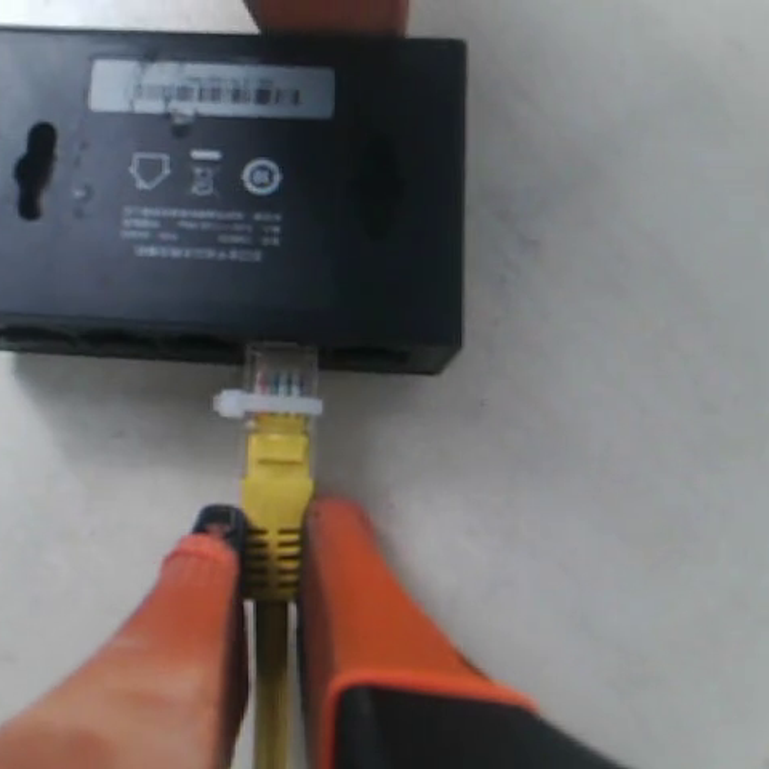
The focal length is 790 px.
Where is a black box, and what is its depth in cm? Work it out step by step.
Position in the image: (172, 196)
Endpoints: (197, 361), (206, 36)
Size in the image = √((206 − 197)² + (361 − 36)²) = 325 px
Physical size ≈ 5.4 cm
Distance from the camera = focal length × physical size / size in the image = 790 × 5.4 / 325 = 13.1 cm
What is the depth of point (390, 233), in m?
0.124
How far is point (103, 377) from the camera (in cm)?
14.8
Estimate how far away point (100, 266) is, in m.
0.125
